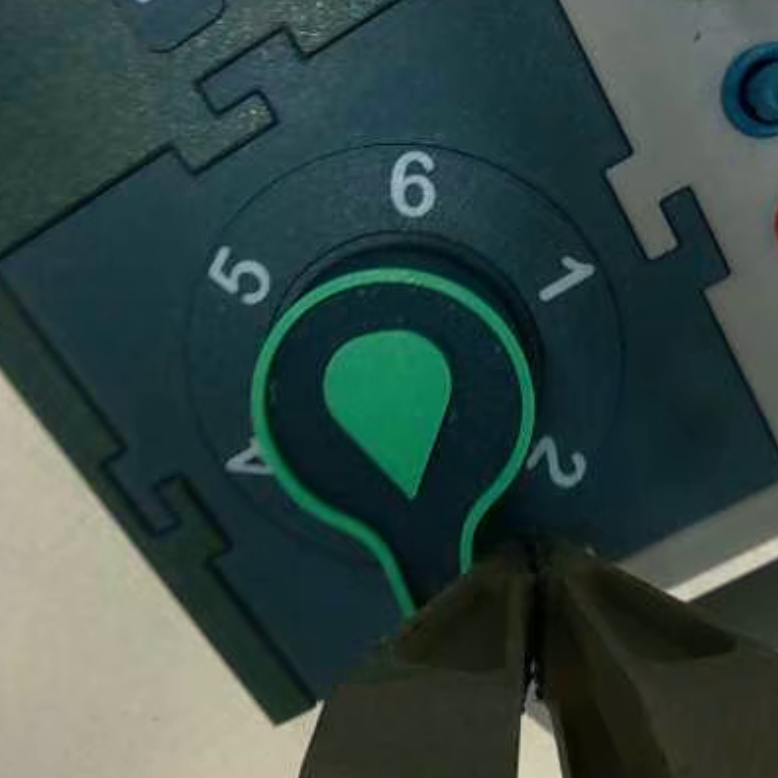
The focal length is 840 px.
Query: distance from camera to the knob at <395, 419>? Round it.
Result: The knob at <395, 419> appears at a camera distance of 12cm.
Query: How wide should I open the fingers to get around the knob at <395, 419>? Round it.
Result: Edge to edge, the knob at <395, 419> spans 4cm.
